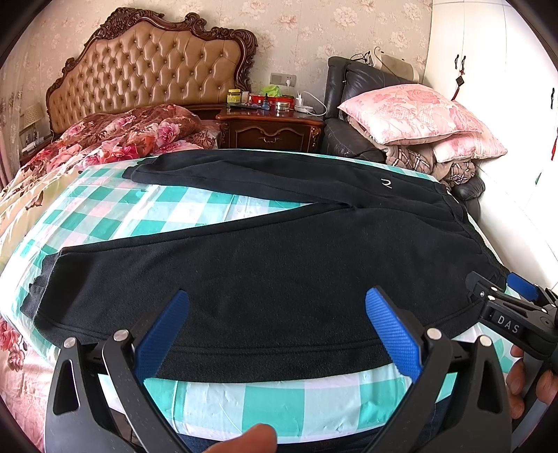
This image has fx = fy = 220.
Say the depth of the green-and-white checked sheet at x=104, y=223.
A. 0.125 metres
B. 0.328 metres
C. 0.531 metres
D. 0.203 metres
B
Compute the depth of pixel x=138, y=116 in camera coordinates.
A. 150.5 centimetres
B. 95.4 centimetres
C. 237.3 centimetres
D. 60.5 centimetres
B
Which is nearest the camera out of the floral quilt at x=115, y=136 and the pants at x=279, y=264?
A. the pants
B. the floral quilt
A
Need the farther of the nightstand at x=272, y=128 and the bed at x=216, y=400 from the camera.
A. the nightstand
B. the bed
A
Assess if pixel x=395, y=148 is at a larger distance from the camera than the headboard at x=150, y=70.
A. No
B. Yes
A
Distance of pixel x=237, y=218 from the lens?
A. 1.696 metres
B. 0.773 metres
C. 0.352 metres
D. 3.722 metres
C
